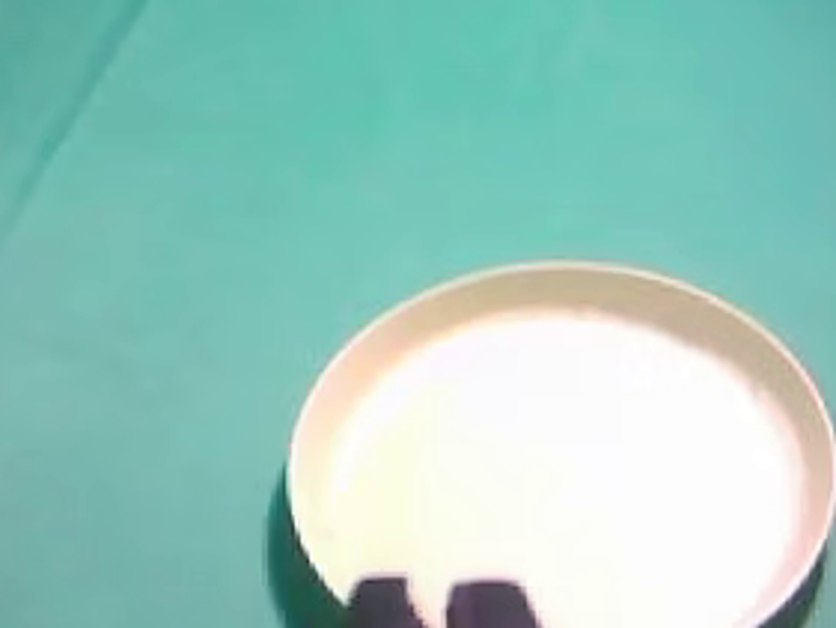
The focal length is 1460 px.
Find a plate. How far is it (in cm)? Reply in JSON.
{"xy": [581, 433], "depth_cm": 52.8}
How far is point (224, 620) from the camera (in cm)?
48.3
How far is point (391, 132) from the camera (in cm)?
67.8
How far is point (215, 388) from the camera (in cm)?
56.5
